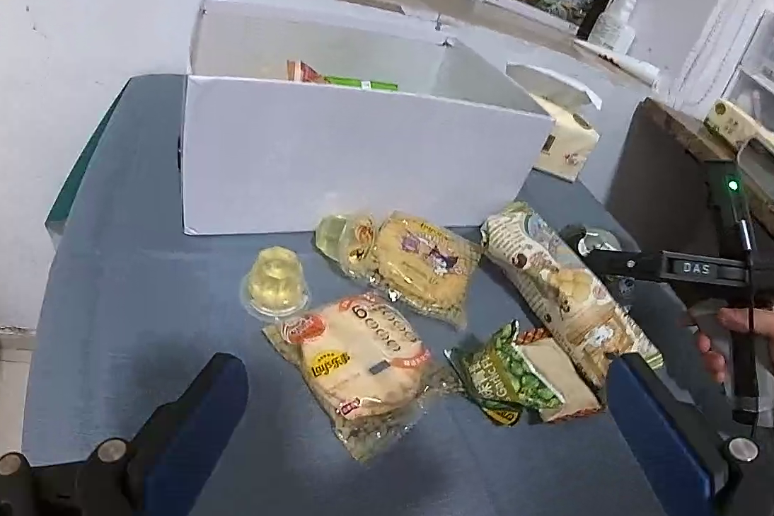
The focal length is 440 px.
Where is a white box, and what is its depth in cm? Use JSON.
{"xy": [360, 157], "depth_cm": 28.6}
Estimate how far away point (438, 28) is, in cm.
52.8
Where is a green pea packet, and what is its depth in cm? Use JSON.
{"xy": [508, 373], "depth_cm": 23.1}
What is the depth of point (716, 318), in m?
0.281
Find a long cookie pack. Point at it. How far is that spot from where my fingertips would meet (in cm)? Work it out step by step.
Where the fingertips would meet: pixel (429, 344), depth ≈ 13.1 cm
Long cookie pack: pixel (569, 289), depth ≈ 29.6 cm
Forward = object depth − fingertip depth = 29.6 − 13.1 = 16.5 cm
Right of the fingertips ≈ 9.8 cm
Down from the fingertips ≈ 0.7 cm
Straight-line distance = √(forward² + right² + down²) = √(16.5² + 9.8² + 0.7²) = 19.2 cm
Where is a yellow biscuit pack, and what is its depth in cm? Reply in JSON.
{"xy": [421, 264], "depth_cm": 30.0}
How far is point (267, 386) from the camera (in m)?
0.213
